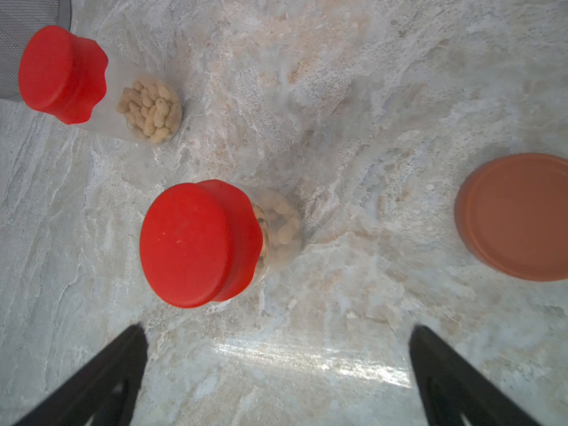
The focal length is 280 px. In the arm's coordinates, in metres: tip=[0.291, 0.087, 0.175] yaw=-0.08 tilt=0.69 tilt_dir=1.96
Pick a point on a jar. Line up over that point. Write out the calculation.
Jar: pixel (80, 82)
Where the gripper would land: (347, 269)
Error right in the image ≈ -0.187 m
Error up in the image ≈ 0.139 m
Image right, in the arm's axes = (cos(yaw), sin(yaw)) = (cos(-0.08), sin(-0.08)) = (0.997, -0.080)
Image up, in the arm's axes = (-sin(yaw), cos(yaw)) = (0.080, 0.997)
Move = error right * image right + error up * image up = -0.187 * (0.997, -0.080) + 0.139 * (0.080, 0.997) = (-0.175, 0.154) m
New position = tip + move = (0.291, 0.087) + (-0.175, 0.154) = (0.116, 0.241) m
Length of the move = sqrt((-0.175)^2 + 0.154^2) = 0.233 m
Lined up before the move (within 0.02 m)? 0.233 >= 0.02, so no
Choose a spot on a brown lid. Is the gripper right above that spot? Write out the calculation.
Brown lid: pixel (534, 208)
Where the gripper would land: (347, 269)
Error right in the image ≈ 0.130 m
Error up in the image ≈ 0.048 m
Image right, in the arm's axes = (cos(yaw), sin(yaw)) = (cos(-0.08), sin(-0.08)) = (0.997, -0.080)
Image up, in the arm's axes = (-sin(yaw), cos(yaw)) = (0.080, 0.997)
Move = error right * image right + error up * image up = 0.130 * (0.997, -0.080) + 0.048 * (0.080, 0.997) = (0.133, 0.037) m
New position = tip + move = (0.291, 0.087) + (0.133, 0.037) = (0.424, 0.124) m
Length of the move = sqrt(0.133^2 + 0.037^2) = 0.138 m
Lined up (within 0.02 m)? 0.138 >= 0.02, so no
